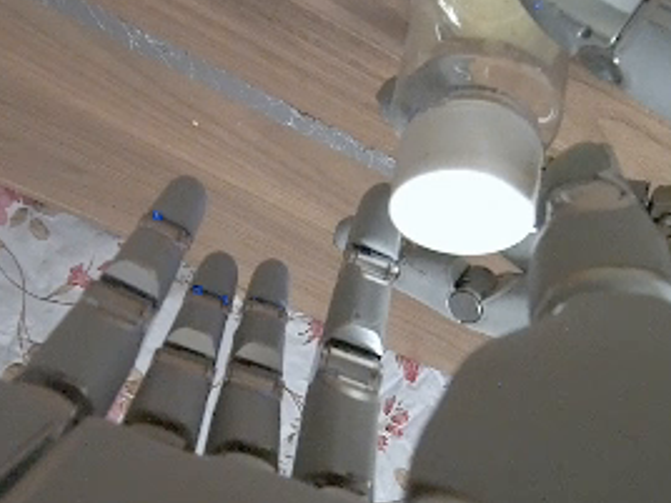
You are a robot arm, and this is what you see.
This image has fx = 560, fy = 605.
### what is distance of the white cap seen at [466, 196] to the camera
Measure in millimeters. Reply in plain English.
The distance from the camera to the white cap seen at [466, 196] is 156 millimetres.

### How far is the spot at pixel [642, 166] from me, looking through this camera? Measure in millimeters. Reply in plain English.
The z-distance from the camera to the spot at pixel [642, 166] is 333 millimetres.

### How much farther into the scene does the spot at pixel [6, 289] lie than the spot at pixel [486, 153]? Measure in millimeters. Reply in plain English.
The spot at pixel [6, 289] is more remote from the camera than the spot at pixel [486, 153] by 343 millimetres.

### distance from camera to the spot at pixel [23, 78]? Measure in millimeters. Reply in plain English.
From the lens, the spot at pixel [23, 78] is about 376 millimetres away.

